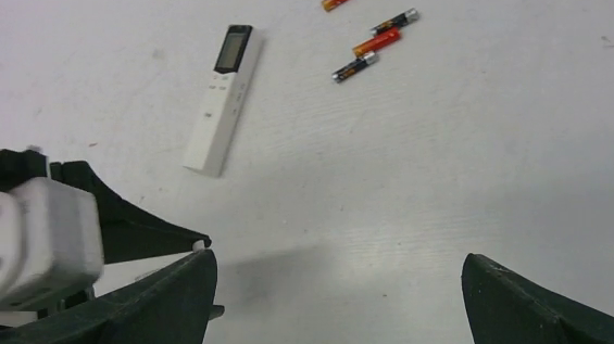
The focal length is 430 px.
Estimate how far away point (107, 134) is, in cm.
48.3
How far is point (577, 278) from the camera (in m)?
0.28
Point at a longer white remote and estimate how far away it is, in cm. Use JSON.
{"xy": [225, 92], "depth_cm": 40.0}
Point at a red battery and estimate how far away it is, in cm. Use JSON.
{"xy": [392, 35], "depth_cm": 36.9}
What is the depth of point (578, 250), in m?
0.29
